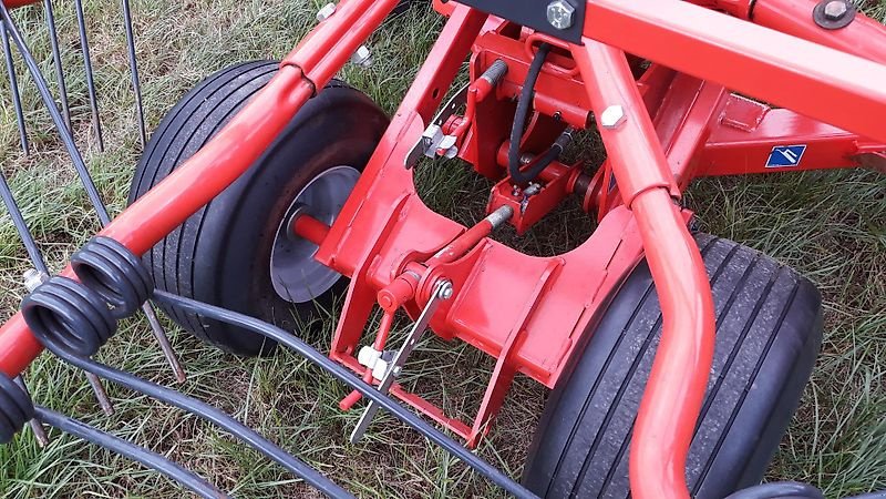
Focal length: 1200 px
Estimate the distance from the camera to the black rubber tire @ x=249, y=201. Answer in a sentence.
The distance between the lens and the black rubber tire @ x=249, y=201 is 1.72 m.

How long is the spring coil @ x=89, y=298 physically? Answer in a sentence.
The object referred to as the spring coil @ x=89, y=298 is roughly 0.14 m long.

What's your best estimate of how long the adjustment lever @ x=403, y=354 is? Answer in a sentence.
A ruler laid along the adjustment lever @ x=403, y=354 would read about 0.26 m.

how long the wheel rim in real life
Answer in a sentence.
Measured end to end, the wheel rim is approximately 0.23 m.

